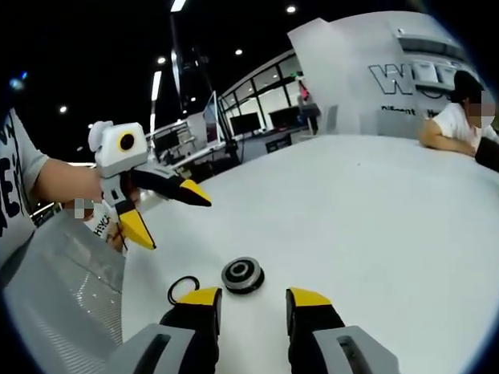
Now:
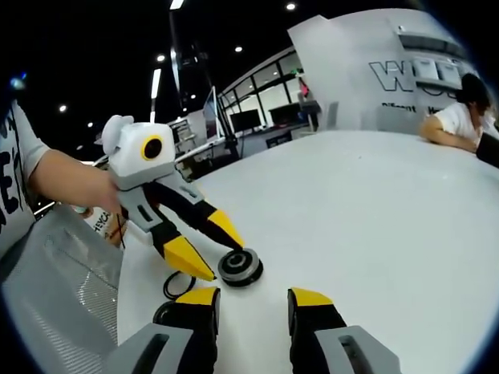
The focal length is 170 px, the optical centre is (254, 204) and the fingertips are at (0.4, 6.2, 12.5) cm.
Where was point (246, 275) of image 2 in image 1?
[249, 284]
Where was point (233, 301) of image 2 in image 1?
[236, 307]
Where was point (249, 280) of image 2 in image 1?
[251, 288]
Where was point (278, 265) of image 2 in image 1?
[279, 269]
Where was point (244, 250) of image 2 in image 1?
[246, 258]
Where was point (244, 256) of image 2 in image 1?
[246, 265]
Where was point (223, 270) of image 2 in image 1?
[226, 278]
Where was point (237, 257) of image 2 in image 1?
[240, 266]
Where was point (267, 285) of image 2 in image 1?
[268, 292]
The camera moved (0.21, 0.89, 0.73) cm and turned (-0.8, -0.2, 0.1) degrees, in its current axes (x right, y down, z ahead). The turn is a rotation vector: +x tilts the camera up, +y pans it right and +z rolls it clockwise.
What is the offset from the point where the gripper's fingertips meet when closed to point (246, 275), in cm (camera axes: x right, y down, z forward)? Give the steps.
Match in image 1: (249, 284)
Lens distortion: small
Corrected for the turn = (249, 284) rotated by (0.8, 0.2, -0.1) degrees = (250, 281)
Shift in y = 281 - 275 = 6 px, too small to triangulate
Estimated depth ≈ 14.3 cm
Right of the camera ≈ -0.7 cm
Down from the camera ≈ 6.4 cm
From the fingertips = (right, down, depth) - fingertips = (-0.7, 6.4, 14.3) - (0.4, 6.2, 12.5) = (-1.1, 0.2, 1.8) cm
Between the fingers? no
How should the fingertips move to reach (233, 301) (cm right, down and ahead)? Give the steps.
Match in image 1: (236, 307)
Lens distortion: too large to triangulate
Estimated depth ≈ 13.7 cm
Right of the camera ≈ -1.9 cm
Down from the camera ≈ 8.9 cm
From the fingertips = (right, down, depth) - fingertips = (-1.9, 8.9, 13.7) - (0.4, 6.2, 12.5) = (-2.3, 2.7, 1.2) cm
Between the fingers? no
